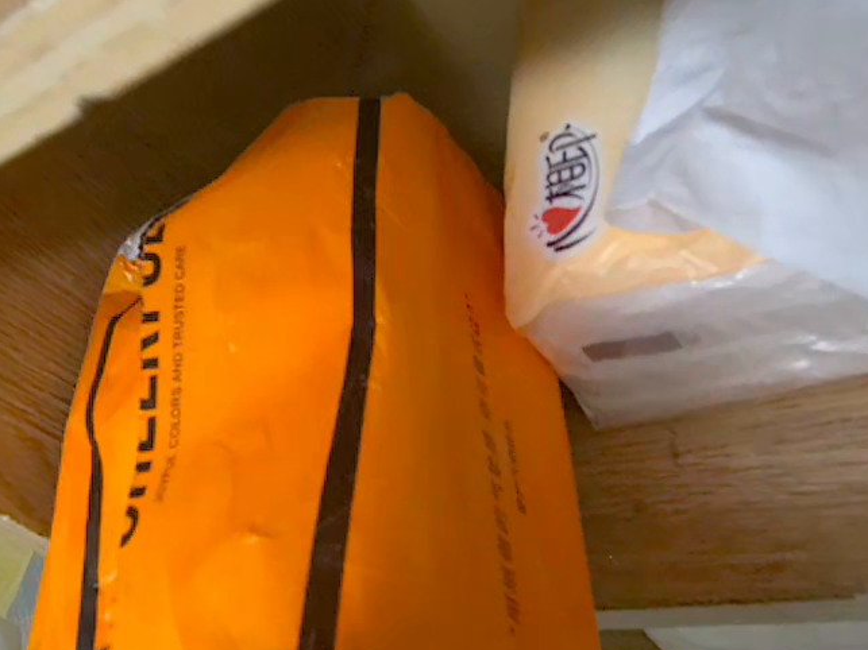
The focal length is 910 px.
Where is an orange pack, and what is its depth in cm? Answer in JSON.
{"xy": [313, 557], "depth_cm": 12.1}
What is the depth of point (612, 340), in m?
0.174
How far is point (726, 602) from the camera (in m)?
0.168
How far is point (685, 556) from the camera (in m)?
0.177
